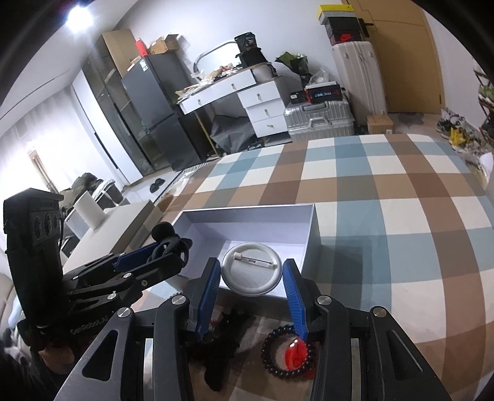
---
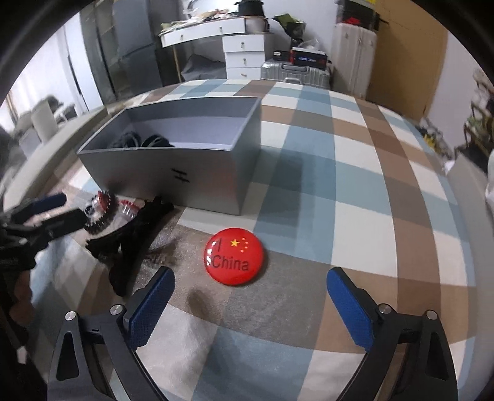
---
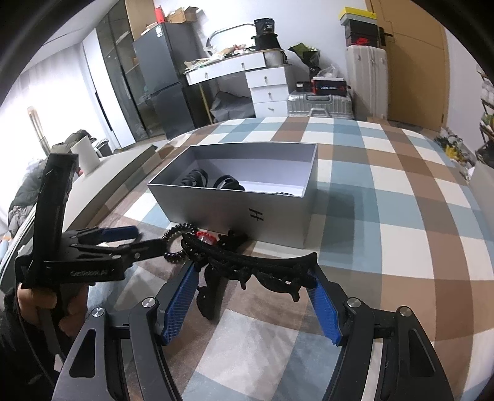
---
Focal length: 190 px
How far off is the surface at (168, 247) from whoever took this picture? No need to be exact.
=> I'd say 21 cm.
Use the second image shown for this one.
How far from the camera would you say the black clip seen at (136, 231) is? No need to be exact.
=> Approximately 13 cm.
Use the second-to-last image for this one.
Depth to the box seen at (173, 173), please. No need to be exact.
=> Looks like 13 cm.
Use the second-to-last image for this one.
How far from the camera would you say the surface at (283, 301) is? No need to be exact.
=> Maybe 12 cm.
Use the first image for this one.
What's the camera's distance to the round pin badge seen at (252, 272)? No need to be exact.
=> Roughly 12 cm.
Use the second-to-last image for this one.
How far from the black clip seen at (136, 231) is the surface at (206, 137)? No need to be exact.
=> Approximately 14 cm.
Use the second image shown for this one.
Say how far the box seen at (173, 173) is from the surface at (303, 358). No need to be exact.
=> About 16 cm.
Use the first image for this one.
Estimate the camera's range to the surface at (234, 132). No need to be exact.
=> It's 173 cm away.
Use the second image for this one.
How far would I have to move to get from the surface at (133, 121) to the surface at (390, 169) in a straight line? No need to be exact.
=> Estimated: 35 cm.
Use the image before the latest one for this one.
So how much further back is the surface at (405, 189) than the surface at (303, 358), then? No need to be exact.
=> 8 cm farther.
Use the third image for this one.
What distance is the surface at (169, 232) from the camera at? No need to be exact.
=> The surface at (169, 232) sits about 22 cm away.
